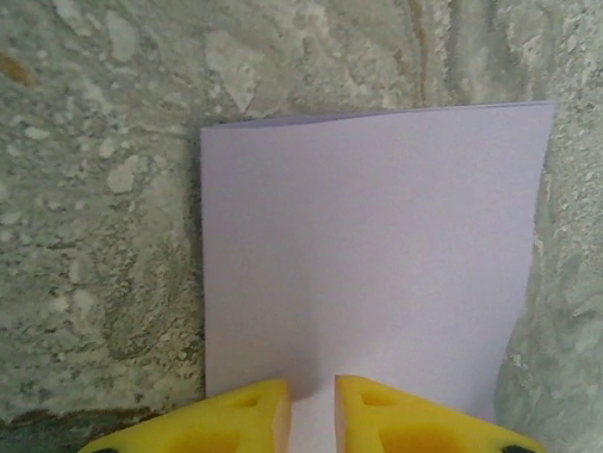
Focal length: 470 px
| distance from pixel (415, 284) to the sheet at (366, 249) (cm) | 2 |
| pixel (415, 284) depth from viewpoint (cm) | 10 |
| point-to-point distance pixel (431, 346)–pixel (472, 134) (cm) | 5 |
